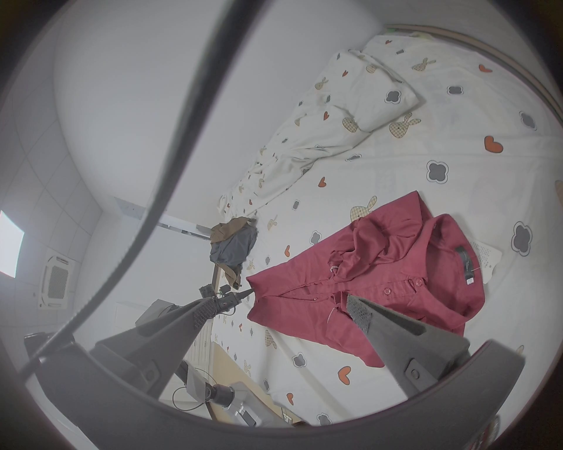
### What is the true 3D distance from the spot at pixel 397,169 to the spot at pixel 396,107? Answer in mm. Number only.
164

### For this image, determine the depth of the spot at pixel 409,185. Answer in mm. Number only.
246

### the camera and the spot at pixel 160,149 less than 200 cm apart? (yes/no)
yes

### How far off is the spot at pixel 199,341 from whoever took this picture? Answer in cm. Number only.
206.8

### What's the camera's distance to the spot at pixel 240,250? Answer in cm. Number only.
84.5

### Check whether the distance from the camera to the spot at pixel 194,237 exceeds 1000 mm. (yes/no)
yes

